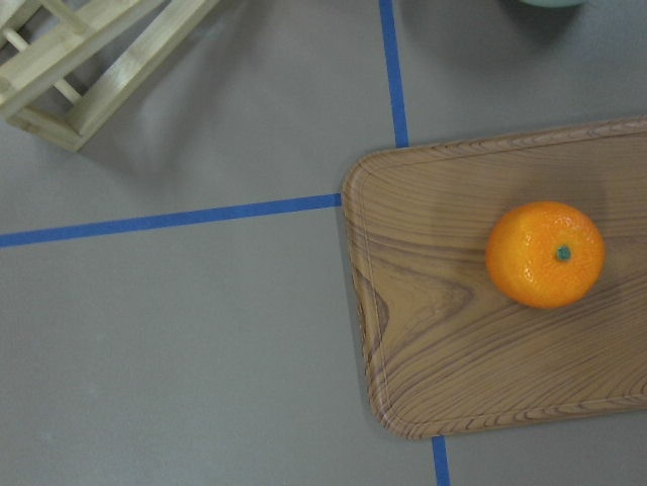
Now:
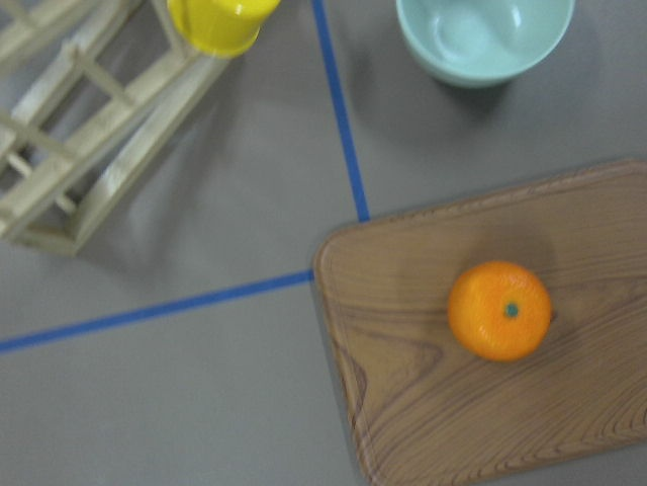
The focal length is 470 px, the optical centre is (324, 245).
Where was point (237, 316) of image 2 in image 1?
[253, 236]
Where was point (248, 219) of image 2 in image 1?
[273, 130]
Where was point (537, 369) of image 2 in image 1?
[571, 321]
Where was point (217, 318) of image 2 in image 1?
[231, 236]
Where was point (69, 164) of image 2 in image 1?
[80, 38]
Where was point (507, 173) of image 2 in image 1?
[565, 109]
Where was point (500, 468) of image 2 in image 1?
[519, 418]
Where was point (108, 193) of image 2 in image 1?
[119, 85]
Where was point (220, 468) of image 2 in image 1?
[223, 394]
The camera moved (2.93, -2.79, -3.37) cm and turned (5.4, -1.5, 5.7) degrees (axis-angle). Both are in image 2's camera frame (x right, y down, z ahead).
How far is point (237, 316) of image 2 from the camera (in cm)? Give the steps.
In image 1: (253, 236)
Lens distortion: small
Without the rotation = (253, 236) rotated by (-5.4, 1.5, -5.7) degrees = (267, 287)
Shift in x = 267 − 237 = 30 px
Pixels from centre = 267 − 324 = -57 px
Depth = (focal length × move right − pixels from centre × move ahead) ÷ shift = (470 × 2.93 − (-57) × (-3.37)) ÷ 30 = (1377.1 − 192.09) ÷ 30 = 1185.01 ÷ 30 = 39.5 cm
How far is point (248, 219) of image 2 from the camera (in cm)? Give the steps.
In image 1: (273, 130)
Lens distortion: small
Without the rotation = (273, 130) rotated by (-5.4, 1.5, -5.7) degrees = (277, 181)
Shift in y = 181 − 219 = -38 px
Pixels from centre = 181 − 245 = -64 px
Depth = (focal length × move down − pixels from centre × move ahead) ÷ shift = (470 × (-2.79) − (-64) × (-3.37)) ÷ (-38) = (-1311.3 − 215.68) ÷ (-38) = -1526.98 ÷ (-38) = 40.2 cm
